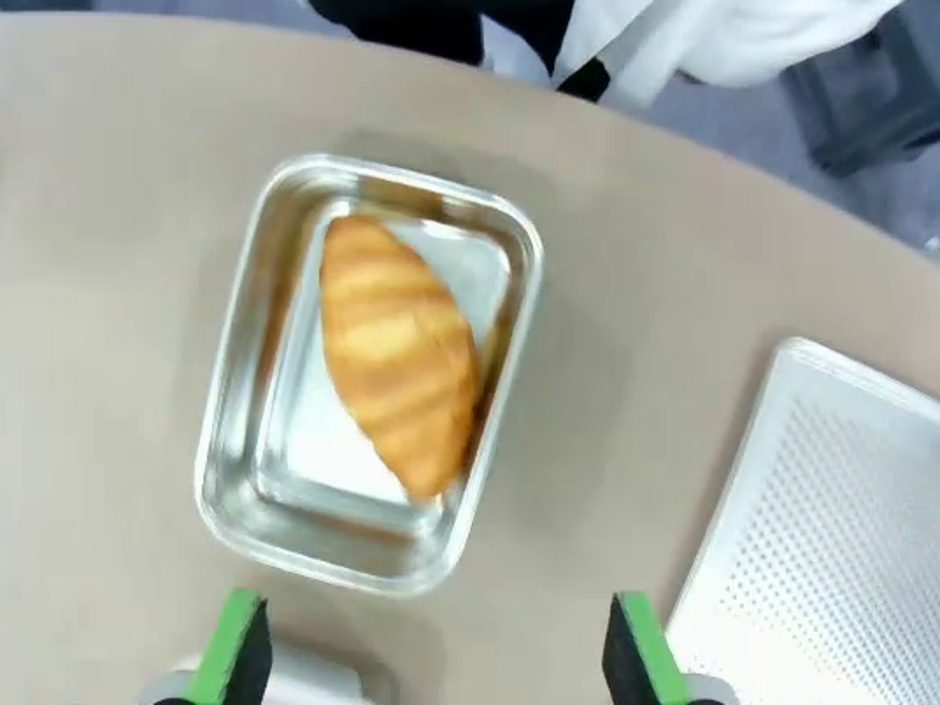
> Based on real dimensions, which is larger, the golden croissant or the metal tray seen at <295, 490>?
the metal tray
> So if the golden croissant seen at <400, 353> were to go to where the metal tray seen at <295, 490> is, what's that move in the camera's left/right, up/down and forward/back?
left: 6.0 centimeters, down: 6.6 centimeters, forward: 6.0 centimeters
